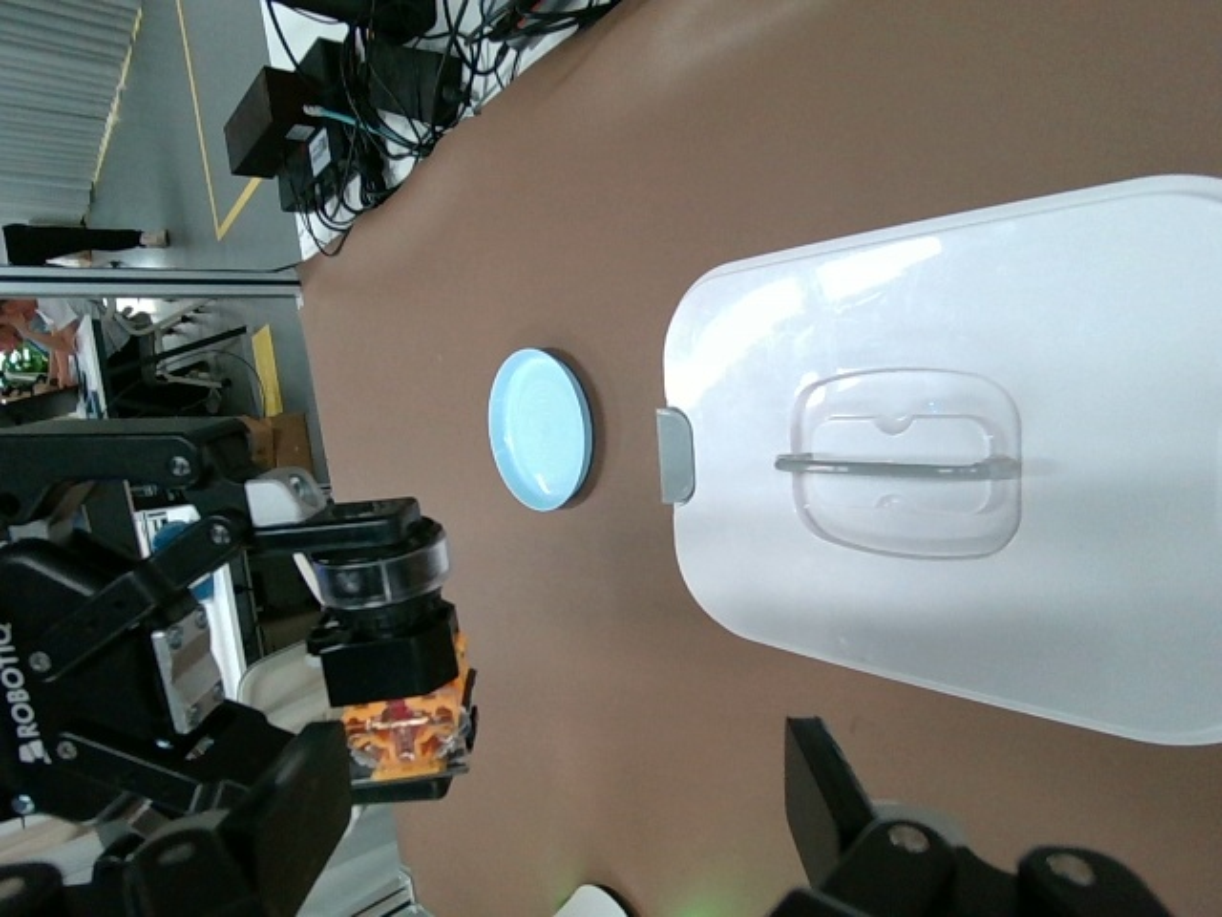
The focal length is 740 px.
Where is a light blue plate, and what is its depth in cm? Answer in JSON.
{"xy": [541, 430], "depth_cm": 84.3}
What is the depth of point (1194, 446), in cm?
28.9
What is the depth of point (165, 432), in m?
0.178
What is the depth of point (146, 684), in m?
0.194
